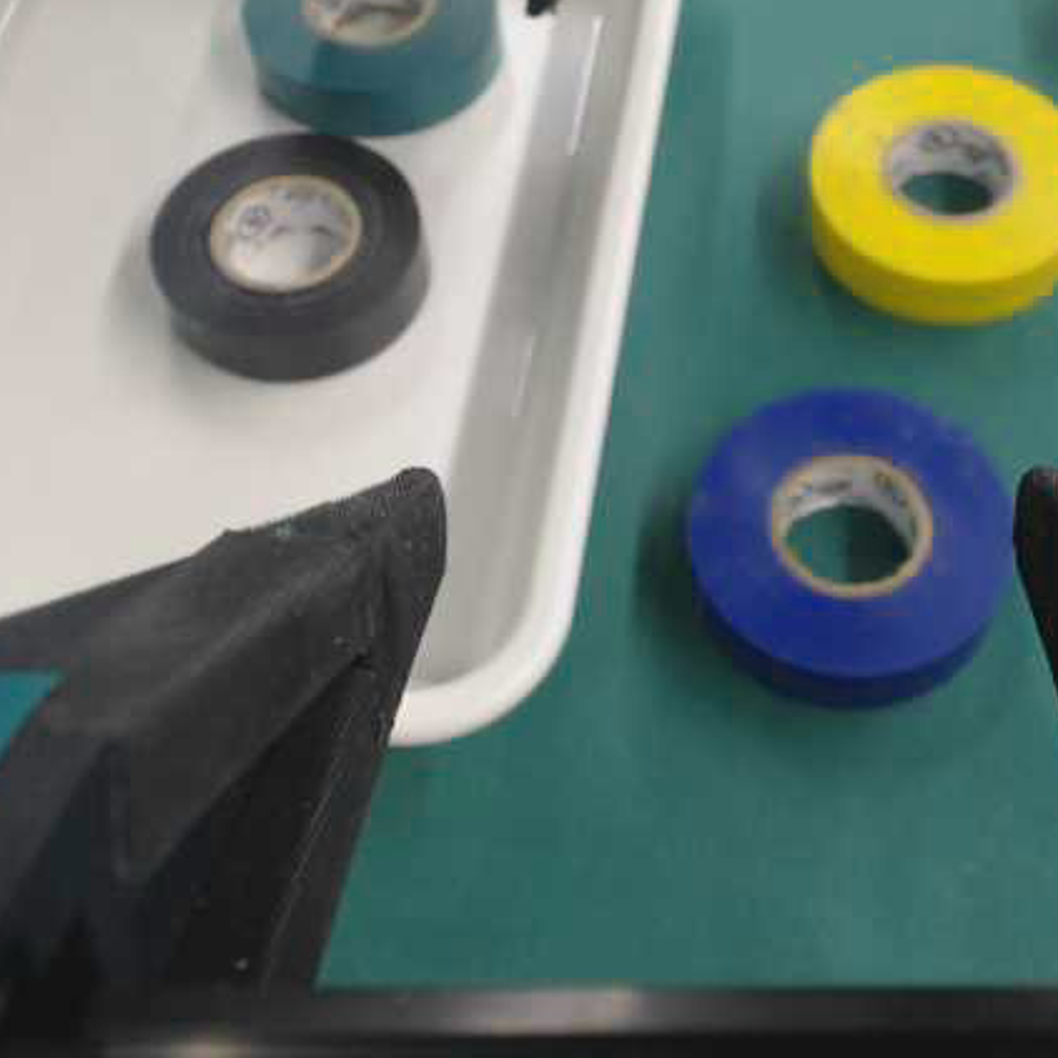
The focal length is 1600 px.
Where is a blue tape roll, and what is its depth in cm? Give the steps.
Pixel: (828, 643)
Opposite edges: (703, 475), (990, 618)
Size in the image = √((990 - 703)² + (618 - 475)²) = 321 px
Real size ≈ 7.3 cm
Distance = focal length × real size / size in the image = 1600 × 7.3 / 321 = 36.4 cm
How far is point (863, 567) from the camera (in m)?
0.38
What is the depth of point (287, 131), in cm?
44.3
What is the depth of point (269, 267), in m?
0.41
